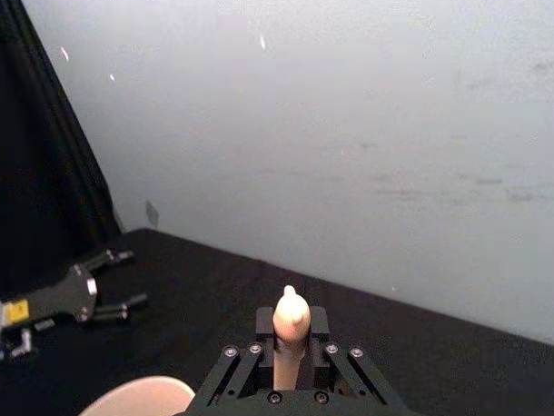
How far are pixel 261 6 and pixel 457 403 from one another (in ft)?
1.59

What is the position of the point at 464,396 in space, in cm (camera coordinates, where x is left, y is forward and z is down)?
(-18.1, 34.6, 18.2)

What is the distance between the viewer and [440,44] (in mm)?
332

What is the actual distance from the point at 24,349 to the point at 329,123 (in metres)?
0.42

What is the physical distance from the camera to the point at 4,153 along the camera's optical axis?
0.85m

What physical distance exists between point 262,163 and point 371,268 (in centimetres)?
22.5

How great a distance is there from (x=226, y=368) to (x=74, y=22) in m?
0.85

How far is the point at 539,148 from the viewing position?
319mm

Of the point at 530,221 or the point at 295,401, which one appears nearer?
the point at 295,401

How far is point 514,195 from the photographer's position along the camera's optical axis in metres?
0.35

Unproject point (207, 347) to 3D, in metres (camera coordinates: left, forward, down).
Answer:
(0.093, 0.477, 0.186)

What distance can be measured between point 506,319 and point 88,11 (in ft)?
2.80

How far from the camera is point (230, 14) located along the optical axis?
1.545 ft

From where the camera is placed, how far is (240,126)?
552mm

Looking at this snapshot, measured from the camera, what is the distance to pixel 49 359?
51.8cm

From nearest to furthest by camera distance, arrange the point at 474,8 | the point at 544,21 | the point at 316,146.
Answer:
the point at 544,21 → the point at 474,8 → the point at 316,146

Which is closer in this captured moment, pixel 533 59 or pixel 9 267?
pixel 533 59

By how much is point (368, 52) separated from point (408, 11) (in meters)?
0.05

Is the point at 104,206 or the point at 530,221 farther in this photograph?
the point at 104,206

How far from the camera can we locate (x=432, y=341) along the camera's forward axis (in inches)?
16.21

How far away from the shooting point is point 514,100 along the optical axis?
315 millimetres

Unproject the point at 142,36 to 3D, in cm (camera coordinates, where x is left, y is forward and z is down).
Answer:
(23.4, 61.2, -29.8)

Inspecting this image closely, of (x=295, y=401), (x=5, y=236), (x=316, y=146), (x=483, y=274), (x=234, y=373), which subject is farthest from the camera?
(x=5, y=236)
